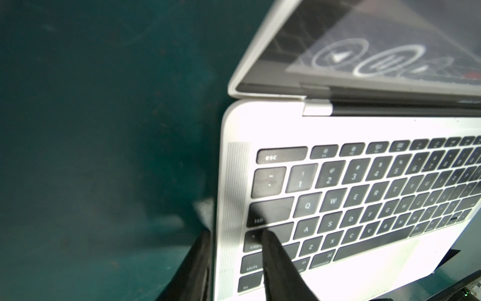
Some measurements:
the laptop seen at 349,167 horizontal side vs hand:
right
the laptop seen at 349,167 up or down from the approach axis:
up
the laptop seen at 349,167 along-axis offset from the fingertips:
18 millimetres
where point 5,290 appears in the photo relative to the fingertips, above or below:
below
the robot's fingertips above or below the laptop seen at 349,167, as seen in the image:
below
